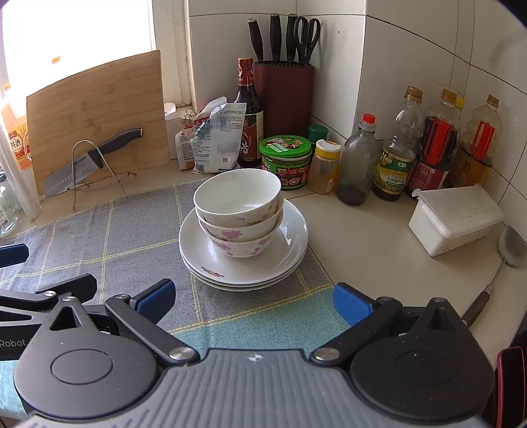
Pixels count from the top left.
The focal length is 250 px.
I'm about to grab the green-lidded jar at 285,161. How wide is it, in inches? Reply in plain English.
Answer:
The green-lidded jar at 285,161 is roughly 3.9 inches across.
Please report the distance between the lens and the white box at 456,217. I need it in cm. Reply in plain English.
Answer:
From the lens, the white box at 456,217 is about 31.3 centimetres away.
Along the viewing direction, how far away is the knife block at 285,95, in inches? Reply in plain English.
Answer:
The camera sees the knife block at 285,95 at a depth of 18.3 inches.
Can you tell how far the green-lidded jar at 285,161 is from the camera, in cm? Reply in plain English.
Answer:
Seen from the camera, the green-lidded jar at 285,161 lies at a depth of 44.1 centimetres.
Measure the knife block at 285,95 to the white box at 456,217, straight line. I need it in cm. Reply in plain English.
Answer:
Measured in 3D, the distance from the knife block at 285,95 to the white box at 456,217 is 41.2 centimetres.
